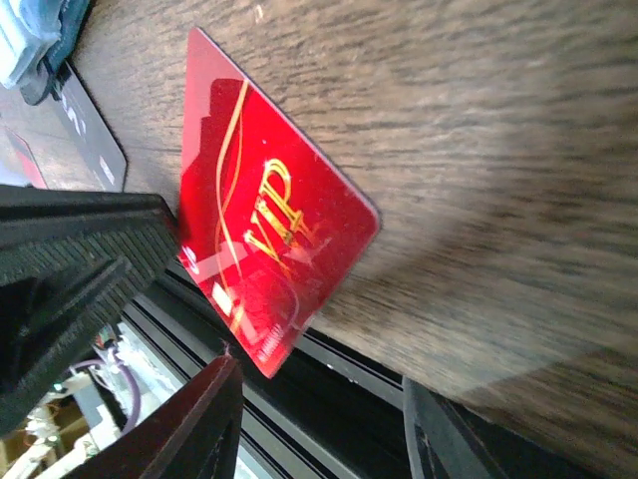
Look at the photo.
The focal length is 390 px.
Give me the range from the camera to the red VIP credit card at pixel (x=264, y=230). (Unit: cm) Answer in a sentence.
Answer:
It's 8.6 centimetres away.
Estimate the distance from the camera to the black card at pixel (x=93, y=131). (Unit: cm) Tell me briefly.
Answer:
About 14.9 centimetres from the camera.
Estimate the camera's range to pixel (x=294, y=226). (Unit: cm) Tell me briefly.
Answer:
7.7 centimetres from the camera.
